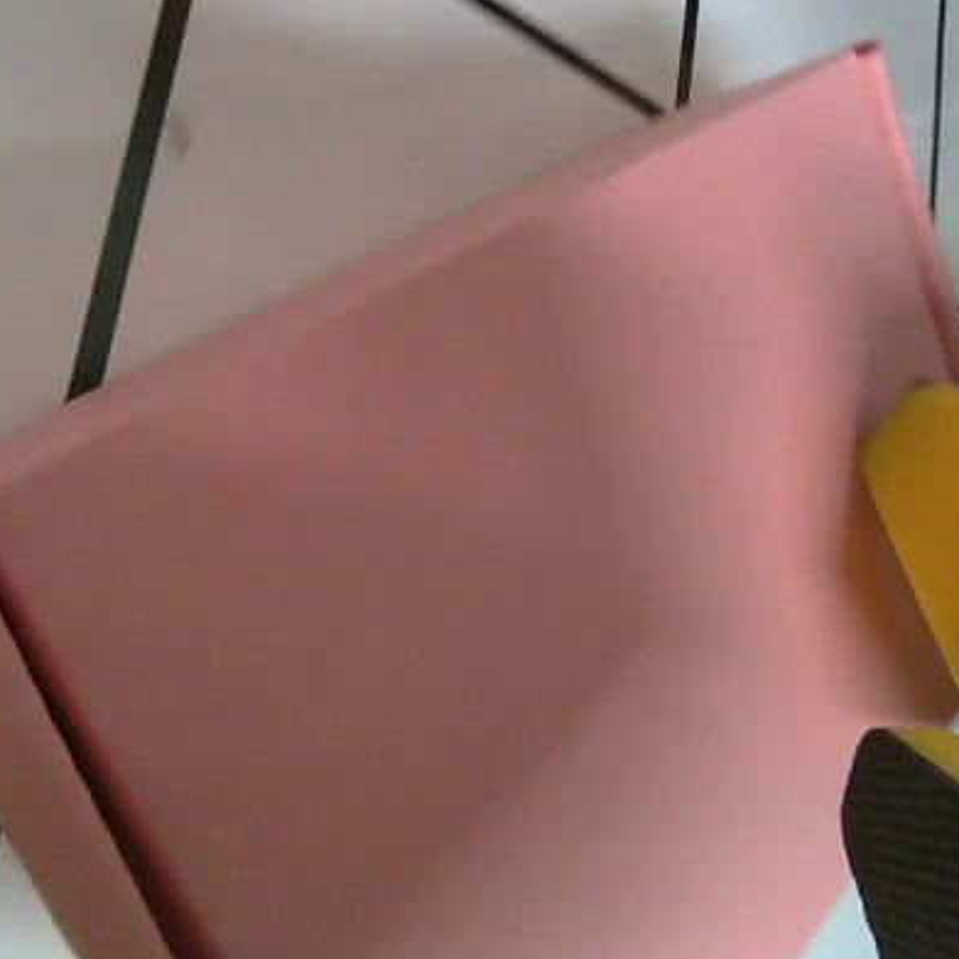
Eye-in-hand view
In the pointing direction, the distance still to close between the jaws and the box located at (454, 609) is 12 mm.
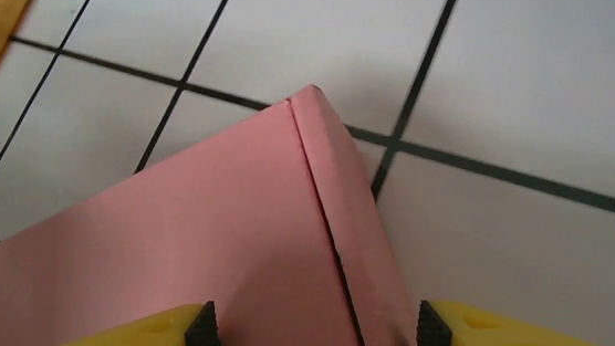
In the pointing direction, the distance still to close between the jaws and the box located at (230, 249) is 17 mm.
